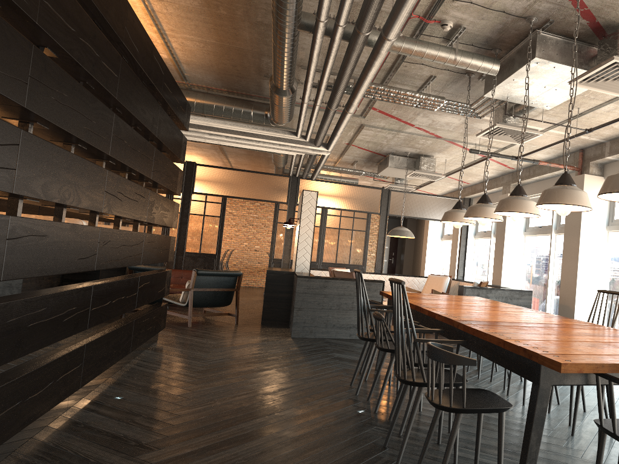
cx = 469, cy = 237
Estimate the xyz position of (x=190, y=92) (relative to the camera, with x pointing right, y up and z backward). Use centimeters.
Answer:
(-341, 177, -613)

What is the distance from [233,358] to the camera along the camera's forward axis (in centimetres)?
514

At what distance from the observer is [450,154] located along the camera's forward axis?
9076mm

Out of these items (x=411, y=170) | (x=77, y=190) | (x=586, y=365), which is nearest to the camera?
(x=586, y=365)

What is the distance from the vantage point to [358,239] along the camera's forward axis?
1218cm

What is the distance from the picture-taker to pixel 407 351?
3.14 meters

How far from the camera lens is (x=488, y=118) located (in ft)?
21.8

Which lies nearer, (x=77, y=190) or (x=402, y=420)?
(x=77, y=190)

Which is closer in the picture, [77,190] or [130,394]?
[77,190]

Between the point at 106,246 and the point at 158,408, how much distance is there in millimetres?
1175

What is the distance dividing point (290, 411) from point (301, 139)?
4528 millimetres

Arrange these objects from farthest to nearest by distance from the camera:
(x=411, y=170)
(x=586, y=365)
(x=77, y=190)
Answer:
(x=411, y=170)
(x=77, y=190)
(x=586, y=365)

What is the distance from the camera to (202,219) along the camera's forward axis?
11.0 m

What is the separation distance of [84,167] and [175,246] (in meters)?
8.82

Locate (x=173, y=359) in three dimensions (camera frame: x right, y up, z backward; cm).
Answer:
(-286, -119, -488)

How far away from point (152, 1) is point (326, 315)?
4.08m

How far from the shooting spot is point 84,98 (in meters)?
2.86

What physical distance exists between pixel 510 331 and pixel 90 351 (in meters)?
2.86

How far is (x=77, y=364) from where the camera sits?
3.19 meters

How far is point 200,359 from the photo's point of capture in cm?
497

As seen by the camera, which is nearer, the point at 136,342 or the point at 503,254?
the point at 136,342

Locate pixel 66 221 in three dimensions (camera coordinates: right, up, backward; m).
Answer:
(-3.07, 0.12, -3.84)

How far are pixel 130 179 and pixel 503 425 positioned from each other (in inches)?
167
